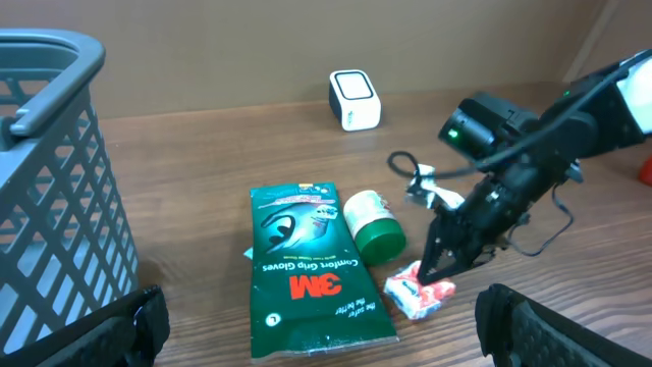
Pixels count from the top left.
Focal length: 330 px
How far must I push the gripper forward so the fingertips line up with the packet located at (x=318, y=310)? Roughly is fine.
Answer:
~177 millimetres
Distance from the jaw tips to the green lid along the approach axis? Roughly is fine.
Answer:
~276 millimetres
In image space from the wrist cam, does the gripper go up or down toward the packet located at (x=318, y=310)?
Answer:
down
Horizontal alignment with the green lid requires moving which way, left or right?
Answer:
right
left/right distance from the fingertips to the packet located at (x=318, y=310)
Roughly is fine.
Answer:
left by 9 millimetres
